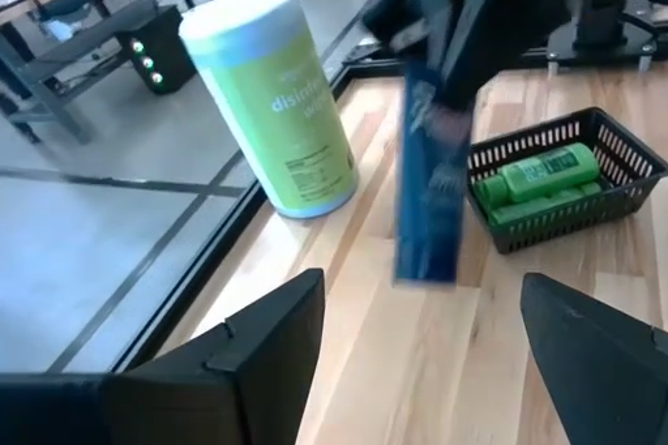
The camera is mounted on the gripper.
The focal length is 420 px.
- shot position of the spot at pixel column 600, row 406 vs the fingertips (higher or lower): Lower
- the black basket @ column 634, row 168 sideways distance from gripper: Right: 20cm
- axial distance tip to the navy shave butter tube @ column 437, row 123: 10cm
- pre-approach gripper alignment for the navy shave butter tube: Right: 1cm, then up: 3cm
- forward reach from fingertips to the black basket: 26cm
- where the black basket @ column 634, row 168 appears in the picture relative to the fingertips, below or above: Above
